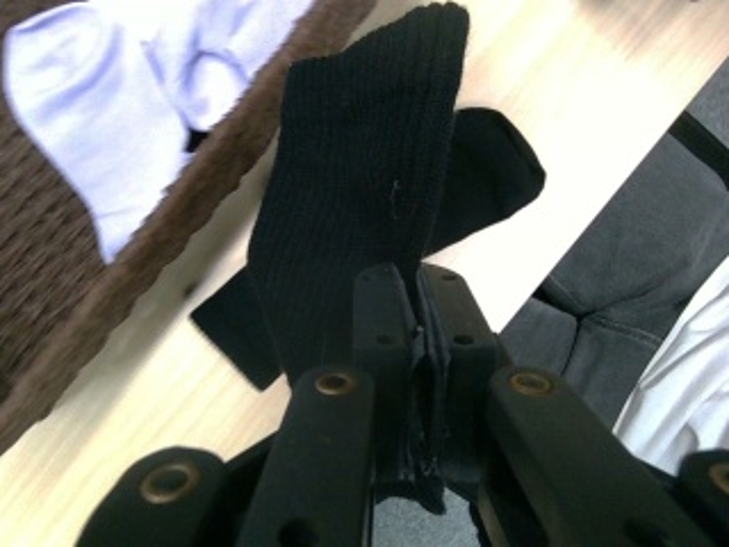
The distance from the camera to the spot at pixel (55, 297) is 293mm.
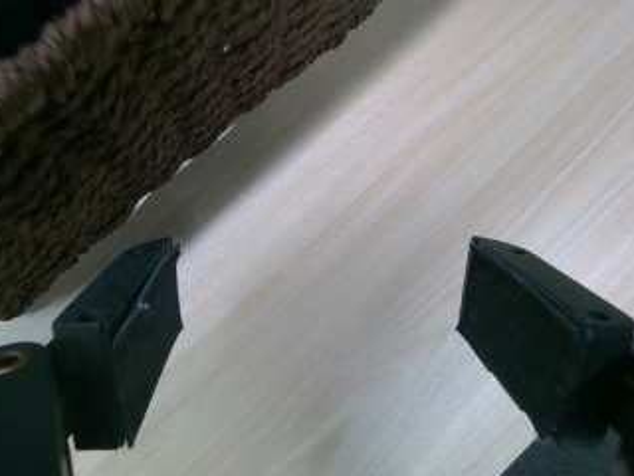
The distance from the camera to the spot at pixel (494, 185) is 217mm.
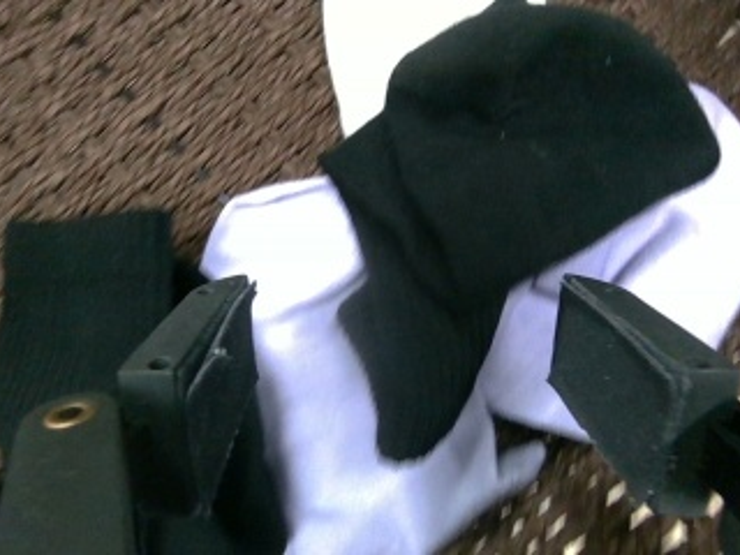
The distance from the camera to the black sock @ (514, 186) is 130mm.
